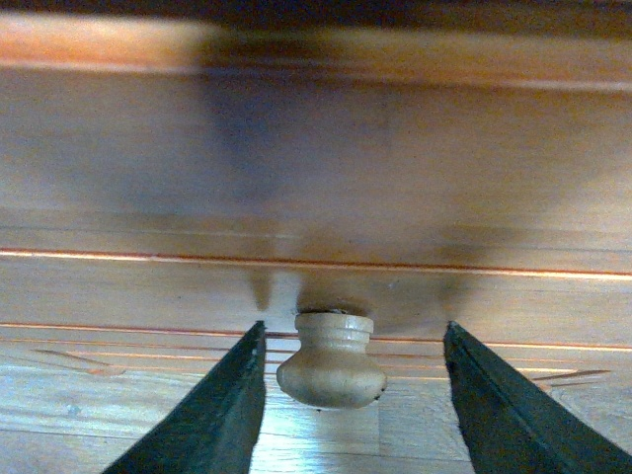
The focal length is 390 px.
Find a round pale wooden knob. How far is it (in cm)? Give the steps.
Pixel: (331, 360)
Opposite edges: (331, 308), (331, 408)
Apparent size = 408 − 308 = 100 px
True size ≈ 2.2 cm
Distance from the camera = focal length × true size ÷ apparent size = 390 × 2.2 ÷ 100 = 8.6 cm
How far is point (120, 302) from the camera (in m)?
0.092
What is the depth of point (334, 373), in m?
0.085
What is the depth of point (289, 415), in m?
0.380
